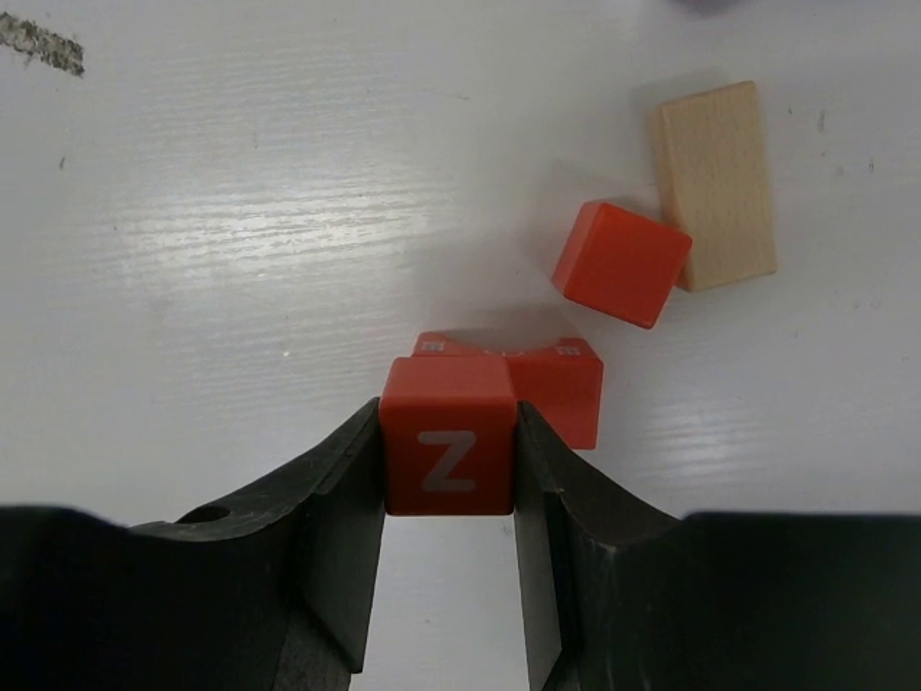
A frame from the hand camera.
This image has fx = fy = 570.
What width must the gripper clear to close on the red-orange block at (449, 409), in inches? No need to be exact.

1 in.

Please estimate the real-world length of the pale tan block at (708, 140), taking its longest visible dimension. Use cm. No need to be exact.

6 cm.

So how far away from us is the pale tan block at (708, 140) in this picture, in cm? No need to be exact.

17 cm.

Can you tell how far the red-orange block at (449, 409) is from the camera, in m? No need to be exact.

0.12 m.

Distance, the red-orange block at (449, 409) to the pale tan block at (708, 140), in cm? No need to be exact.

12 cm.

